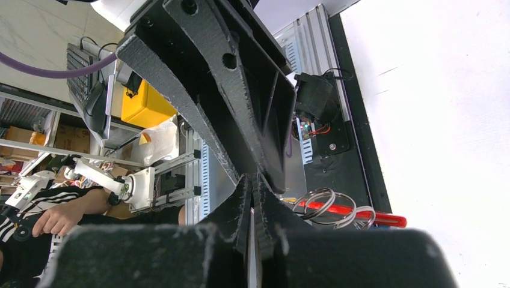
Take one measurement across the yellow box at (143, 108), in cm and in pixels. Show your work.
Physical span ≈ 47.1 cm
Edge pixels: (124, 89), (158, 124)
Span in the image = √((158 − 124)² + (124 − 89)²) = 49 px
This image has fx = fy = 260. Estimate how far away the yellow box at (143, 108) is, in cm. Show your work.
Distance from the camera = focal length × physical span ÷ span in the image = 260 × 47.1 ÷ 49 = 249.9 cm
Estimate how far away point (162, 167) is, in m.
0.999
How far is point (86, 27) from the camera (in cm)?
238.5
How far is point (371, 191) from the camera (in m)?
0.499
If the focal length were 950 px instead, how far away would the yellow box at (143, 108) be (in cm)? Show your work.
Distance from the camera = focal length × physical span ÷ span in the image = 950 × 47.1 ÷ 49 = 913.2 cm
